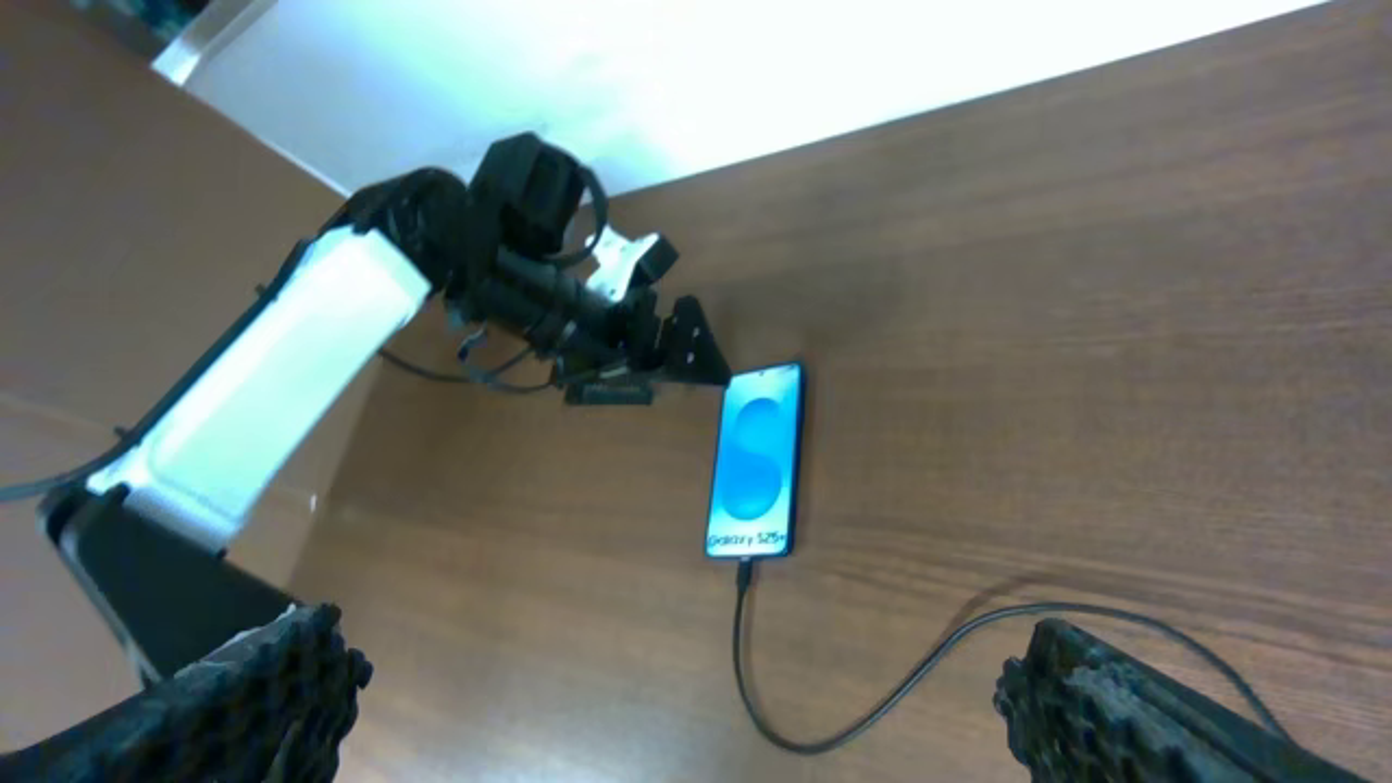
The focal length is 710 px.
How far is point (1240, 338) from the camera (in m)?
0.405
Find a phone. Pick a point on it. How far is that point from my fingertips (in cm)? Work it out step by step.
Where the fingertips would meet: at (688, 649), depth ≈ 9.5 cm
Phone: at (762, 409), depth ≈ 57.5 cm
Forward = object depth - fingertip depth = 57.5 - 9.5 = 48.0 cm
Right of the fingertips ≈ 5.9 cm
Down from the fingertips ≈ -1.8 cm
Straight-line distance = √(forward² + right² + down²) = √(48.0² + 5.9² + (-1.8)²) = 48.4 cm
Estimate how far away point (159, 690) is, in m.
0.068
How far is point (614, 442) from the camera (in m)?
0.673
